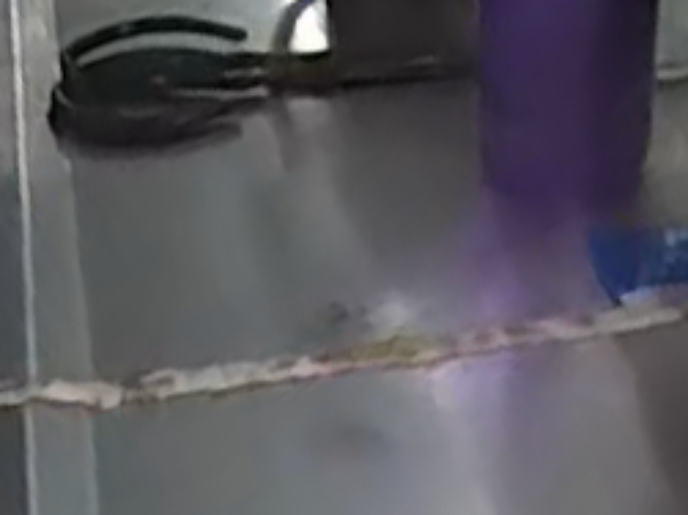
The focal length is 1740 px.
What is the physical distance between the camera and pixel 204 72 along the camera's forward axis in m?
0.828

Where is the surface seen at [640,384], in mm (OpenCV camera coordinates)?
(110, 47, 641)

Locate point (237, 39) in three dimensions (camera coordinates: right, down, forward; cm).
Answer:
(-5.1, -10.5, 84.1)

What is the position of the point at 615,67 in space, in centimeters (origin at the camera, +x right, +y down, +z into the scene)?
(11.0, -7.7, 69.5)

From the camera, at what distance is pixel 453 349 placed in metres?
0.622

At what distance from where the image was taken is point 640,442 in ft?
2.133

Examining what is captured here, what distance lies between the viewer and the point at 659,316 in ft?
2.076

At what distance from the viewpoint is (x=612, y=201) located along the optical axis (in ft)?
2.370

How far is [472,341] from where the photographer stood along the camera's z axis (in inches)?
24.63

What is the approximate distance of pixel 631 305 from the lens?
634 mm

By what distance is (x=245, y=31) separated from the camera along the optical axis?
837mm

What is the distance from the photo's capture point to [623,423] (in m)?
0.647

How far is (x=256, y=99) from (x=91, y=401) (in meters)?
0.244

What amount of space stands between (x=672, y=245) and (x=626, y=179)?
0.172ft

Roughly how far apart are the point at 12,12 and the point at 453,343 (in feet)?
1.109
